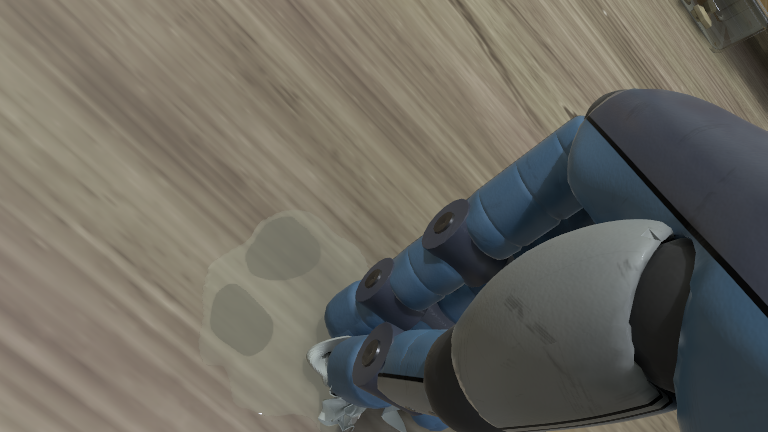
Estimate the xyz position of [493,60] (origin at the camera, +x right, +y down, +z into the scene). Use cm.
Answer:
(4.2, -6.0, 25.8)

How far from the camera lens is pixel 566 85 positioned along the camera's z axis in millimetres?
291

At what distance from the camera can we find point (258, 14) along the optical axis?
18.3 centimetres

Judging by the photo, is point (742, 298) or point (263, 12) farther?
point (263, 12)

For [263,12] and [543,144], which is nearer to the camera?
[543,144]

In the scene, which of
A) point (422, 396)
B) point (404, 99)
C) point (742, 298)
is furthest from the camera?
point (404, 99)

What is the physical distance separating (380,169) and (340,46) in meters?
0.040

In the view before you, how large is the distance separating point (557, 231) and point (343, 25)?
10.2cm

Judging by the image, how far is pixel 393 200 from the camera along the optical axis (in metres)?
0.192

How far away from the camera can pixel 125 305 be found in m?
0.131

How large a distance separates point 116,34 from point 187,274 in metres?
0.057

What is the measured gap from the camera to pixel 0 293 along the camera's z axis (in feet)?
0.385

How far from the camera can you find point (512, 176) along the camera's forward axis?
12.7 cm

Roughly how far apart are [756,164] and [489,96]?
17.2 centimetres

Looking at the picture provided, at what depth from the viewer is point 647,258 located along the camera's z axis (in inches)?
3.08

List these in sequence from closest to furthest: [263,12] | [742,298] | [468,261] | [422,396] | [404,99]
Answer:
1. [742,298]
2. [422,396]
3. [468,261]
4. [263,12]
5. [404,99]

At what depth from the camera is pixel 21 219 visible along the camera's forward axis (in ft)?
0.407

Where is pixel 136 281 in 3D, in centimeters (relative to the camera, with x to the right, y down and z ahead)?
(-4.9, 1.3, 13.4)

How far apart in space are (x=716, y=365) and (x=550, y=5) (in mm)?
272

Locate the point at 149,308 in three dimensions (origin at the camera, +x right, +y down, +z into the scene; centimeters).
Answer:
(-4.7, 1.8, 13.4)

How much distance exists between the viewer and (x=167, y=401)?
13.0 centimetres

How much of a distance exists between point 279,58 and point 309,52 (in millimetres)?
12

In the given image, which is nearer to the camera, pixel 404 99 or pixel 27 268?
pixel 27 268
